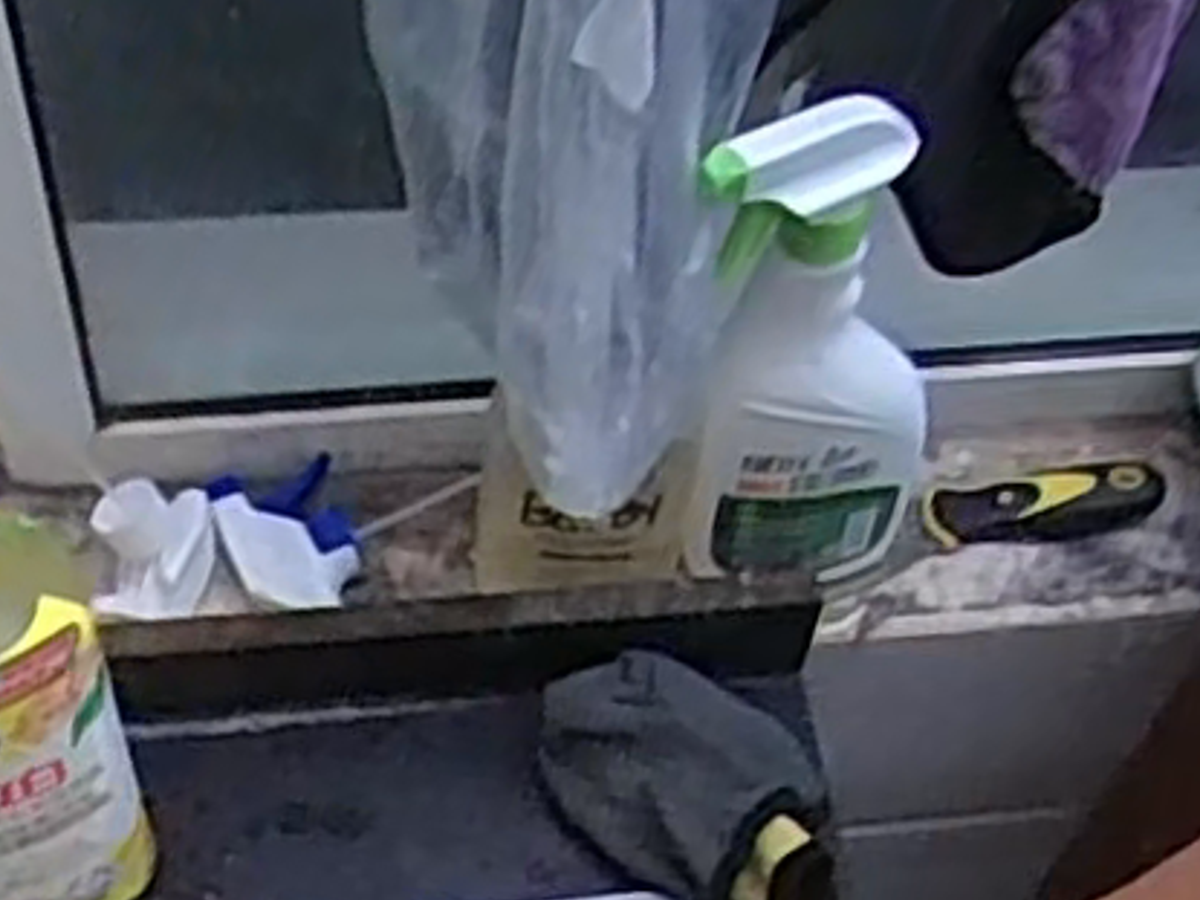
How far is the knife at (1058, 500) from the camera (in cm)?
83.4
